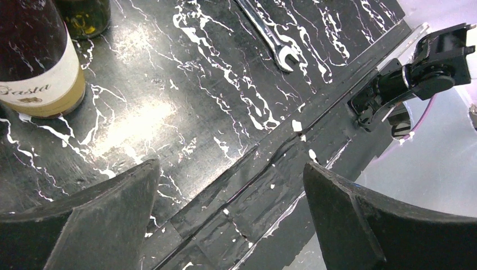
Using only one horizontal arrow key, which one, left or right, walks a crosshair from the bottle at 42,77 onto the metal wrench at 282,50?
right
If the metal wrench at 282,50 were nudged slightly to the left in the image, would the gap between it and the bottle at 42,77 in the photo shrink?
yes
